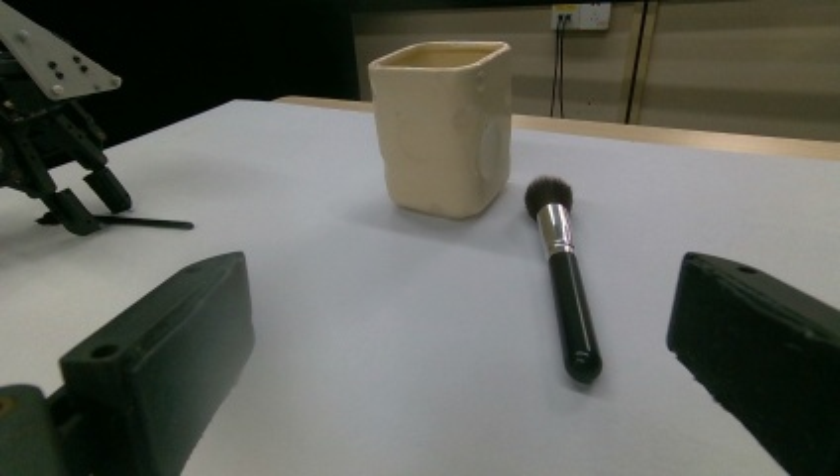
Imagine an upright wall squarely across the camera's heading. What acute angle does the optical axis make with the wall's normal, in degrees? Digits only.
34

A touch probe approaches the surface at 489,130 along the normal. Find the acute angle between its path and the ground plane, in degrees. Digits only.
0

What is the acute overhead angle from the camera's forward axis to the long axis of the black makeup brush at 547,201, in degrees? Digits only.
15

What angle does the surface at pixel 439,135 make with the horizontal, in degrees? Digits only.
89

